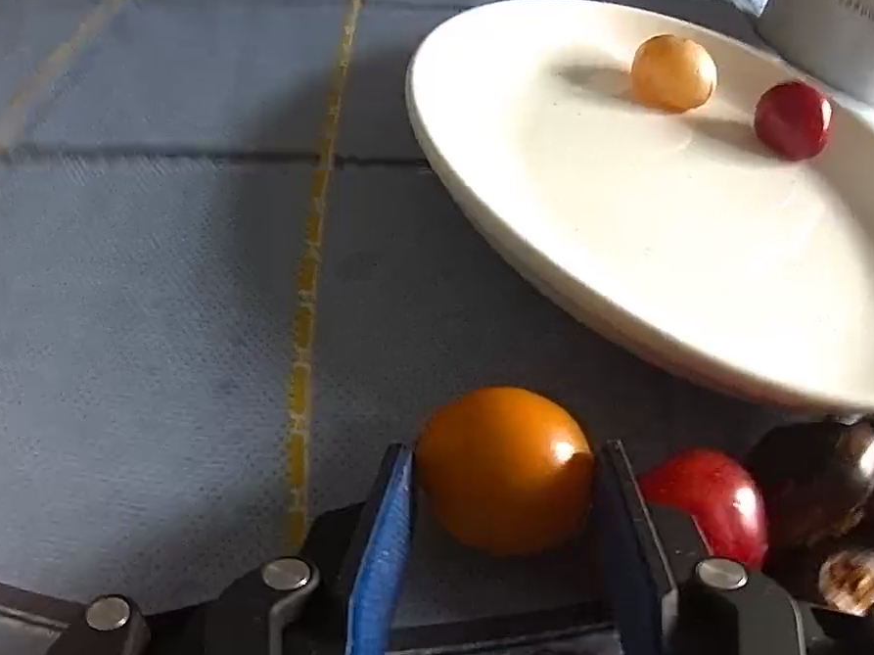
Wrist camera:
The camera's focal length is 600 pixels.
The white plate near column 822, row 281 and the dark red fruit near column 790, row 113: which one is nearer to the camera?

The white plate.

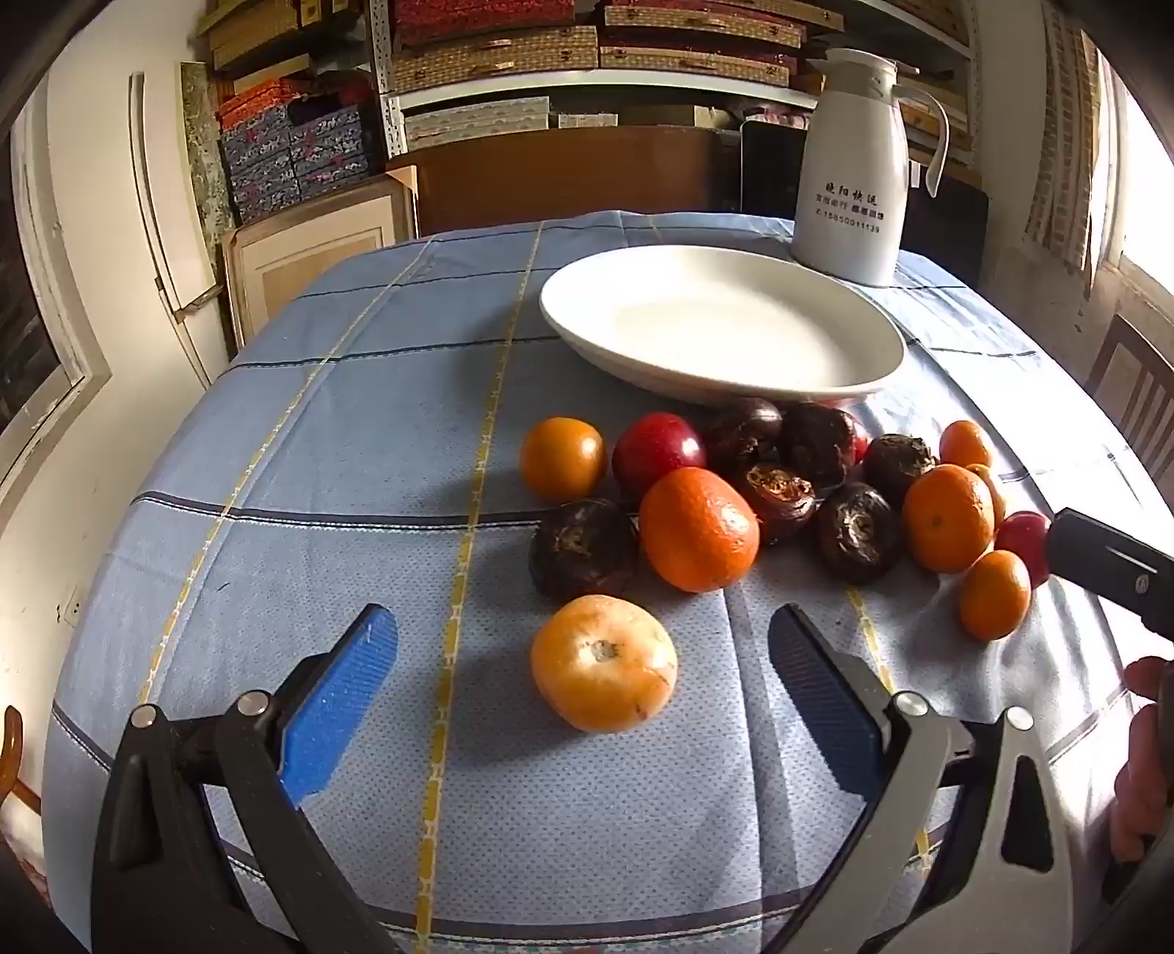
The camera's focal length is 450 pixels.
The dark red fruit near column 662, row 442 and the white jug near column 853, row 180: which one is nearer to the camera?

The dark red fruit.

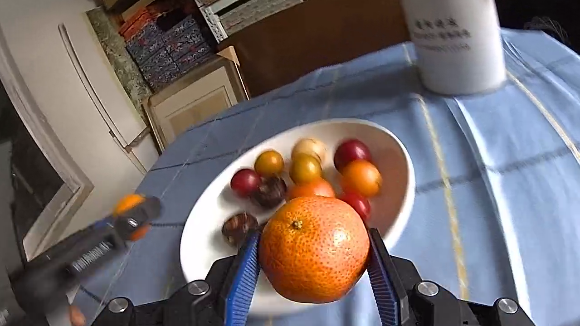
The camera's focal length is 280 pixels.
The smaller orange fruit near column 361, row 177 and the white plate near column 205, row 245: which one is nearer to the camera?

The smaller orange fruit.

